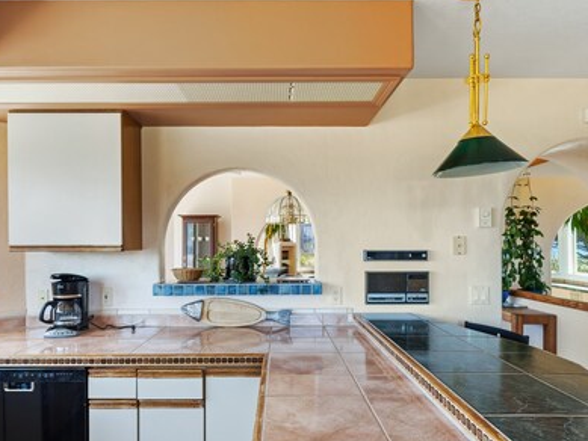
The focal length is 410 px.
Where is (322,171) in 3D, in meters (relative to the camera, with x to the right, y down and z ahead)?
(0.17, -0.30, 2.63)

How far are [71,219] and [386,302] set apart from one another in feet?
6.24

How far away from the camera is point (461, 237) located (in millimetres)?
2642

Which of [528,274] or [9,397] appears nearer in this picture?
[9,397]

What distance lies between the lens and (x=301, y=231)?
7.63 meters

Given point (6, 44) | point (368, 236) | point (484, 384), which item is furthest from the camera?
point (368, 236)

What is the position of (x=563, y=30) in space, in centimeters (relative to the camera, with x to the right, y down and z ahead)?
(128, -90, 211)

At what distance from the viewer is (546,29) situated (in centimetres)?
208

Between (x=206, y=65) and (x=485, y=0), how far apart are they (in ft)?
3.96

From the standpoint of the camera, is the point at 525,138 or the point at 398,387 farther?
the point at 525,138

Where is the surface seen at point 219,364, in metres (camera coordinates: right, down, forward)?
(-0.35, 0.69, 1.89)

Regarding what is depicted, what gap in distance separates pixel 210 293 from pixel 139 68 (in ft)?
4.43

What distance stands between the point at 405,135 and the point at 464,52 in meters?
0.55

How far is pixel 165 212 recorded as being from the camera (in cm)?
257

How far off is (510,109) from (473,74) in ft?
3.15

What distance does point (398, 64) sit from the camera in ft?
5.97

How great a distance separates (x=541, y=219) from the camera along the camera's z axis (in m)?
5.93

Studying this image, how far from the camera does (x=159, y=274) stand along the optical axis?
8.40 feet

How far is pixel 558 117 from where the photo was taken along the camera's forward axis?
2686mm

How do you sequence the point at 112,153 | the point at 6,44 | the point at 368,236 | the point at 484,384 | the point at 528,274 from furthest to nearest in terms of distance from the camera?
the point at 528,274 > the point at 368,236 > the point at 112,153 > the point at 6,44 > the point at 484,384

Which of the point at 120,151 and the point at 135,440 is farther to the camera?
the point at 120,151

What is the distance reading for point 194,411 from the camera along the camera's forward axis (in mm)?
1854

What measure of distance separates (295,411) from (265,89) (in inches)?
58.5
